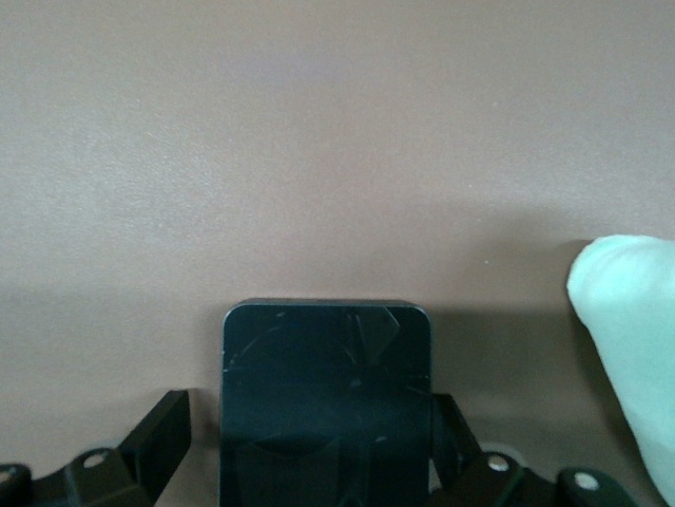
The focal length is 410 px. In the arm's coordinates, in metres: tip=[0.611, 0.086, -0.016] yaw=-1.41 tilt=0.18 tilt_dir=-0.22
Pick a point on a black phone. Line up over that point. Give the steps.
Black phone: at (326, 392)
Where the gripper would land: (313, 403)
Error right in the image ~ 0.004 m
Error up in the image ~ 0.013 m
Image right, in the arm's axes = (cos(yaw), sin(yaw)) = (cos(-1.41), sin(-1.41)) = (0.160, -0.987)
Image up, in the arm's axes = (-sin(yaw), cos(yaw)) = (0.987, 0.160)
Move = error right * image right + error up * image up = 0.004 * (0.160, -0.987) + 0.013 * (0.987, 0.160) = (0.013, -0.002) m
New position = tip + move = (0.611, 0.086) + (0.013, -0.002) = (0.624, 0.084) m
Distance to move = sqrt(0.013**2 + (-0.002)**2) = 0.013 m
Already lined up (within 0.02 m)? 0.013 < 0.02, so yes
